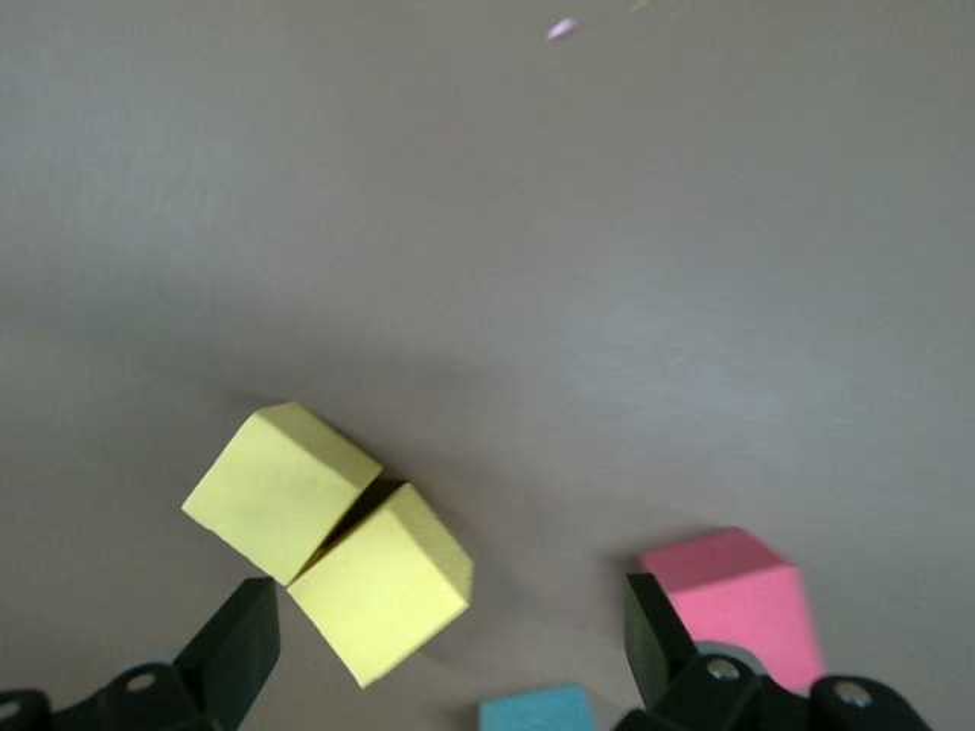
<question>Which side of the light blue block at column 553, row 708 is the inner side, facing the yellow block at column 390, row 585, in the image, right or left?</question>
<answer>left</answer>
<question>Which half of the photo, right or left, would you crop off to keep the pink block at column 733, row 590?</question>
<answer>left</answer>
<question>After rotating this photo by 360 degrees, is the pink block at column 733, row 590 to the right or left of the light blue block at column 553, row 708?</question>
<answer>right</answer>
